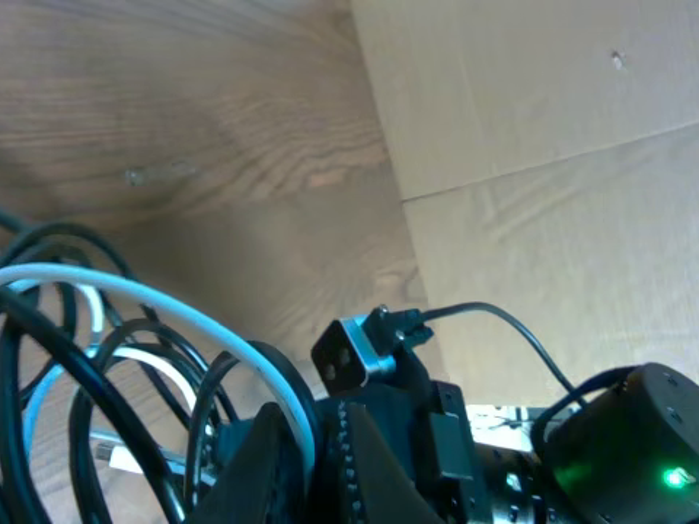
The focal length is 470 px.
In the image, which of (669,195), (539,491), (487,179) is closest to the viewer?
(539,491)

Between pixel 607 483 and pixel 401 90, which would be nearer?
pixel 607 483

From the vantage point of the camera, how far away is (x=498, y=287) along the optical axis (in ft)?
2.799

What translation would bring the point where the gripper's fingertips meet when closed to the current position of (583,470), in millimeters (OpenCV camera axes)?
(107, 56, 113)

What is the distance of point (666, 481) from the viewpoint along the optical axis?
18.4 cm

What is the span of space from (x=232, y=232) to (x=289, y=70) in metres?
0.272

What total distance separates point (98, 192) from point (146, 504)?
0.265 metres

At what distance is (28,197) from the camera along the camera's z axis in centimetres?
33.7

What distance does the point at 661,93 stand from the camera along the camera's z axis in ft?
2.217

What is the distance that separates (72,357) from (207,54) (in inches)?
19.15

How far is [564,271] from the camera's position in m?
0.795

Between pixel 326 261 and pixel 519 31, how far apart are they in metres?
0.457

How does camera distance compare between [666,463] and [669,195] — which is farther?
[669,195]

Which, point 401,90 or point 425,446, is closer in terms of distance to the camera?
point 425,446

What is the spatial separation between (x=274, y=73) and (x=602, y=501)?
578 mm

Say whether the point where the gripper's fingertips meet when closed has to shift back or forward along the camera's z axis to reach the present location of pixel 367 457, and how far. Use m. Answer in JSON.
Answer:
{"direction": "back", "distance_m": 0.025}

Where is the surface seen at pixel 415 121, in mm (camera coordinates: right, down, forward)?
(114, -246, 839)

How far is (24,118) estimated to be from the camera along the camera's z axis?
343 mm

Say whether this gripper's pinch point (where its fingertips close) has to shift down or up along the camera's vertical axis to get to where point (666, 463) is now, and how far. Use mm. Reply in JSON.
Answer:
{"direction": "down", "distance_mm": 42}

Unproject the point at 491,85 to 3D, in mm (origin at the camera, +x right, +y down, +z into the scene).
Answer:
(224, -282, 769)

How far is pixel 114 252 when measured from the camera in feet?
1.267

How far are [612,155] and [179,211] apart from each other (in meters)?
0.622

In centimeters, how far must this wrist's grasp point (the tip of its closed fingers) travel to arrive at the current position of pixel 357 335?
16.6

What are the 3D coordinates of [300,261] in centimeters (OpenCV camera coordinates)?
(-6.3, -0.1, 60.4)

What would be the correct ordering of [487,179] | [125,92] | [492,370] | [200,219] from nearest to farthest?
[125,92], [200,219], [487,179], [492,370]

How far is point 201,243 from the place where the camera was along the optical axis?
1.546 ft

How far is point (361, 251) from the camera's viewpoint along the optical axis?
0.736m
